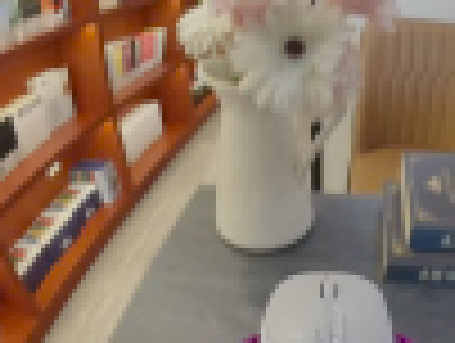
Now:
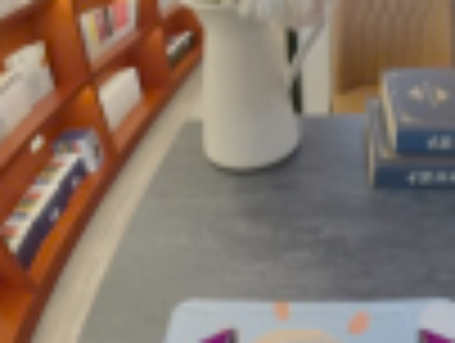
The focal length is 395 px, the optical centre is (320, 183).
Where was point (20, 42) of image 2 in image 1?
[43, 65]
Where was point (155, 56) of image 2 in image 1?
[179, 91]
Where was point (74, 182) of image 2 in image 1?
[87, 213]
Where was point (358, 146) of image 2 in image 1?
[372, 233]
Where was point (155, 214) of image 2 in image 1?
[162, 287]
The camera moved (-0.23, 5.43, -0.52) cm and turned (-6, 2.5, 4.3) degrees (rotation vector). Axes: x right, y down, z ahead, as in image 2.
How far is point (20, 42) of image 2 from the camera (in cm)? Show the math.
Same point in image 1: (43, 65)
Lens distortion: too large to triangulate
Depth by eye ≈ 124.0 cm
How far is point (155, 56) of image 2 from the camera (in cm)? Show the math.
Same point in image 1: (179, 91)
Lens distortion: too large to triangulate
Depth by eye ≈ 223.1 cm
